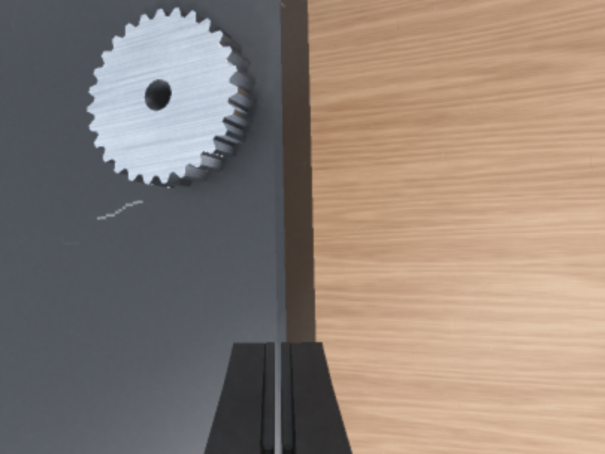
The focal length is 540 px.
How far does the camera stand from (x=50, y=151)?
0.641 feet

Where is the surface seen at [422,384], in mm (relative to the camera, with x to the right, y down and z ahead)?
(229, 301, 1060)

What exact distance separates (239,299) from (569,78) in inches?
39.68

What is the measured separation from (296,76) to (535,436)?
3.285ft

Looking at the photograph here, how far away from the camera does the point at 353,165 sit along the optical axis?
112.4cm

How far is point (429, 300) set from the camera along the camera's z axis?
1060 millimetres

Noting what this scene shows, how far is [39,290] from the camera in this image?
19.4 centimetres

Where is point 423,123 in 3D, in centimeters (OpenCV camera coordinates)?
(24.3, -21.0, 107.5)

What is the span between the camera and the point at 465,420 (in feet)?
3.378

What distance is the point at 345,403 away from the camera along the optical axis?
1112mm

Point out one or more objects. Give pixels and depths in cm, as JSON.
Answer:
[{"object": "gear", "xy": [194, 105], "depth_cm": 15.8}]

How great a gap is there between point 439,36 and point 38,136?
101.2cm

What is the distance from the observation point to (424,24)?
1080 millimetres

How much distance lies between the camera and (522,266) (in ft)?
3.289
